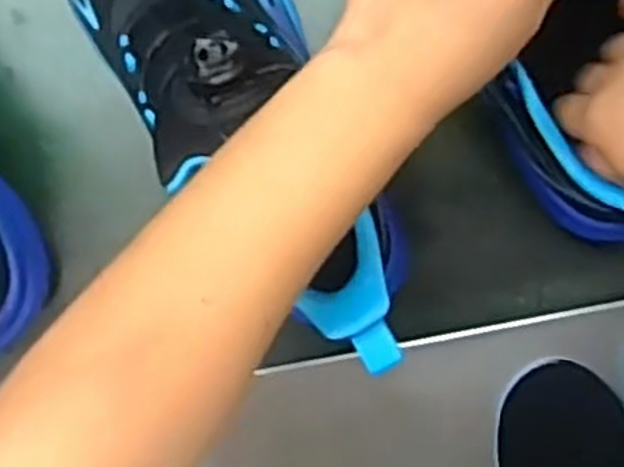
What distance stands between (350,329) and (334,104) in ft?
0.352

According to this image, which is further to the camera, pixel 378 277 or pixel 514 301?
pixel 514 301

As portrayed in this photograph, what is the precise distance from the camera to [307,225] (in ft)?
1.046

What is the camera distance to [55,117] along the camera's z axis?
49.8 centimetres

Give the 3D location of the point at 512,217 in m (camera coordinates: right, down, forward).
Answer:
(0.109, -0.009, 0.503)

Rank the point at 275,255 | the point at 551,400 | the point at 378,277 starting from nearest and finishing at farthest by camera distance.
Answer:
the point at 275,255, the point at 378,277, the point at 551,400

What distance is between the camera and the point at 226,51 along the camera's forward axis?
1.194 feet

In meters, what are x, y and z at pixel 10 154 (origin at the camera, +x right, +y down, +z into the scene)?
(-0.153, -0.040, 0.501)

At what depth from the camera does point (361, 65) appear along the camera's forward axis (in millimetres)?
329

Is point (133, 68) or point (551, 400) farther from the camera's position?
point (551, 400)

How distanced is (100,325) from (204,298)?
0.106 ft

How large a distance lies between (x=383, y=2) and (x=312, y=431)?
0.896 feet

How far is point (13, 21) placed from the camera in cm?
49.7

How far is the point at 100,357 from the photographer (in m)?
0.289

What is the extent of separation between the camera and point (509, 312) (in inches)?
19.89

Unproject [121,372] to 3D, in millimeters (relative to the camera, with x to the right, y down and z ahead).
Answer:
(-57, 42, 289)

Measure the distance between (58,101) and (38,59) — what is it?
2.3cm

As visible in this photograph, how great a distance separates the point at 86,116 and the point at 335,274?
0.544 feet

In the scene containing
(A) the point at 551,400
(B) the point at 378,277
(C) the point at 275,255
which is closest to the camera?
(C) the point at 275,255

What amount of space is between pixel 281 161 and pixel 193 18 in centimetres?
12.6

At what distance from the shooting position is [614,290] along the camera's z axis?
49.6 cm

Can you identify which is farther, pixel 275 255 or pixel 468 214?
pixel 468 214

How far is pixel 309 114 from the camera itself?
32.4 centimetres
